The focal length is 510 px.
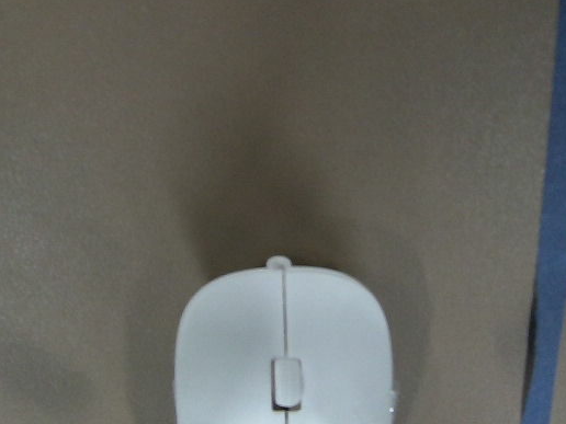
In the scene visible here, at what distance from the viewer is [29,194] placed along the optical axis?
0.397 feet

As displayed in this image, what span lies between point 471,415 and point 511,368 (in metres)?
0.023

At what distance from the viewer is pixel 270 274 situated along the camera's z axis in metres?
0.126

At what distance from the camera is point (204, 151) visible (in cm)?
12.0

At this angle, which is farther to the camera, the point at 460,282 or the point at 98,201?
the point at 460,282

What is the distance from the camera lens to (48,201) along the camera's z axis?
4.82 inches

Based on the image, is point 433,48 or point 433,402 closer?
point 433,48

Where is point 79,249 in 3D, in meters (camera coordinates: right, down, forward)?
(-0.053, 0.010, 0.130)

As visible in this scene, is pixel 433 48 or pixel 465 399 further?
pixel 465 399

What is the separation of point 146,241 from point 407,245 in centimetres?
6.9

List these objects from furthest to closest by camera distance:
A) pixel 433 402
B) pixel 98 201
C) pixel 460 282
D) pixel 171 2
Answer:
pixel 433 402 > pixel 460 282 > pixel 98 201 > pixel 171 2

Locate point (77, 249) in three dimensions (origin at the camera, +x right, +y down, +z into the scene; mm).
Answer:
(-53, 10, 130)

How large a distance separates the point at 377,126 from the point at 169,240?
0.059 metres

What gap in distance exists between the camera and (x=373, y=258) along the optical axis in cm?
13.9

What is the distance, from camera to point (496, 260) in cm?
14.3

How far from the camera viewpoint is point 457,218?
0.443 ft

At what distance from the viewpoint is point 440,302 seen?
0.487 feet

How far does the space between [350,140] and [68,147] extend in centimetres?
6.6

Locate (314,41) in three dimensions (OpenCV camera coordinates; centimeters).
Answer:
(0.7, -3.7, 11.0)

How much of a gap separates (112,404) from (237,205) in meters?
0.080

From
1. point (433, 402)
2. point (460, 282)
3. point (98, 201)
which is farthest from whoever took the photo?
point (433, 402)

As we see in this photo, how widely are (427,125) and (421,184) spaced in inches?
0.62

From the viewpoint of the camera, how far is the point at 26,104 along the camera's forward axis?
11.1 centimetres
